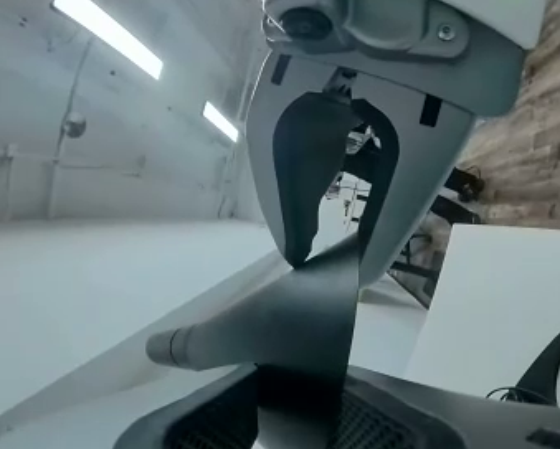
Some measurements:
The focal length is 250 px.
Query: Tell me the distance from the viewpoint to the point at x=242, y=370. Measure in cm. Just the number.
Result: 9
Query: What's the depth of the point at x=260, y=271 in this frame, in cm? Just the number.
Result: 185
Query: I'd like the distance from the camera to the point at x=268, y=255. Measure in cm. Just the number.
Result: 205
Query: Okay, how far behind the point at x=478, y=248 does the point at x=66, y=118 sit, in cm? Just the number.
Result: 101
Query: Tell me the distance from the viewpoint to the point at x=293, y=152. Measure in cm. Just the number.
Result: 13
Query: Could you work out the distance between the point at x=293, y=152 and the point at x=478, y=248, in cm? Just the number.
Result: 50
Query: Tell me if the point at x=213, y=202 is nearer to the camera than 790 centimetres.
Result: yes
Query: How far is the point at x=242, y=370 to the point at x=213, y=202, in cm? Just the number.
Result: 441
